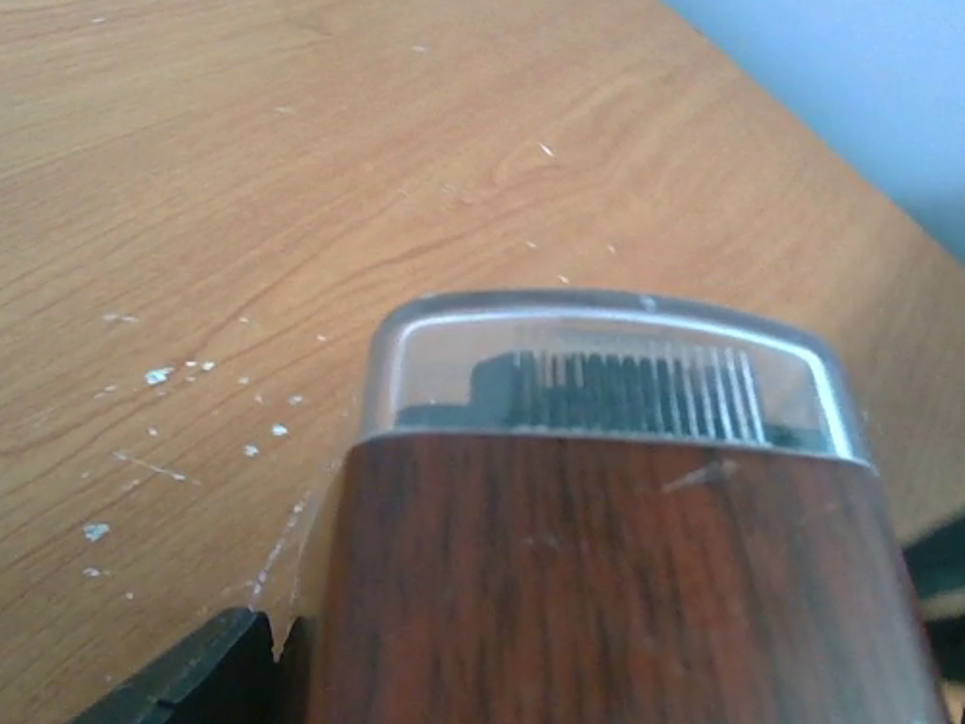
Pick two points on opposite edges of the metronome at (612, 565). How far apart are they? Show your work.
Real span ≈ 5.1 cm
Edges: (328, 565), (904, 565)
Span in the image = 904 − 328 = 576 px
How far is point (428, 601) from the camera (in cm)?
6.1
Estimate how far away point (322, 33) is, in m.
0.383
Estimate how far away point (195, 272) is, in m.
0.279
